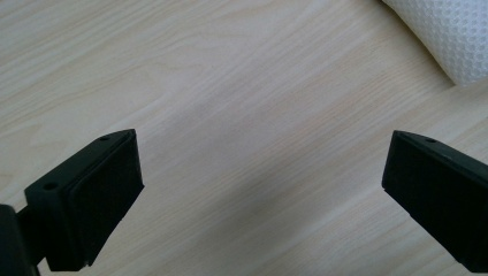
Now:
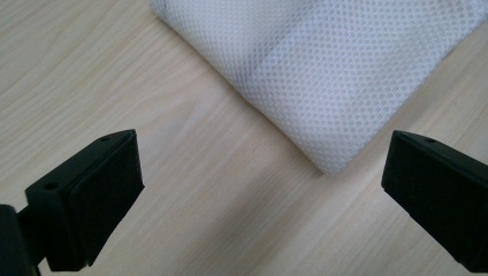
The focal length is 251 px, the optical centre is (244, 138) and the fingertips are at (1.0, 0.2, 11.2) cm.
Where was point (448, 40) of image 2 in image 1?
out of view
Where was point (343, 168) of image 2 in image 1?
[482, 78]
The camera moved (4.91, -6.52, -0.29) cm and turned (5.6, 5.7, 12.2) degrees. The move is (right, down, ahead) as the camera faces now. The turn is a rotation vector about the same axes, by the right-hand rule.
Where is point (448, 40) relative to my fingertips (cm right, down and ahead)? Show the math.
Match in image 1: out of view, so can't triangulate
Estimated depth ≈ 16.7 cm
Right of the camera ≈ 13.8 cm
Down from the camera ≈ -6.6 cm
From the fingertips = (right, down, depth) - fingertips = (13.8, -6.6, 16.7) - (1.0, 0.2, 11.2) = (12.8, -6.8, 5.5) cm
Between the fingers? no
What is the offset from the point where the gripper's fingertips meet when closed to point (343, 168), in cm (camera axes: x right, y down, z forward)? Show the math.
Match in image 1: (482, 78)
Lens distortion: small
With the camera's turn undone = (482, 78) rotated by (-5.6, -5.7, -12.2) degrees = (420, 66)
Disparity in y = 66 - 168 = -102 px
Pixels from centre = 66 - 138 = -72 px
Depth = (focal length · move down - pixels from centre · move ahead) / disparity = (251 · (-6.52) - (-72) · (-0.29)) / (-102) = (-1636.52 - 20.88) / (-102) = -1657.4 / (-102) = 16.2 cm
Right of the camera = (x - centre x) · depth / focal length = (343 - 244) · 16.2 / 251 = 6.4 cm
Down from the camera = (y - centre y) · depth / focal length = (168 - 138) · 16.2 / 251 = 1.9 cm
From the fingertips = (right, down, depth) - fingertips = (6.4, 1.9, 16.2) - (1.0, 0.2, 11.2) = (5.4, 1.7, 5.0) cm
Between the fingers? no
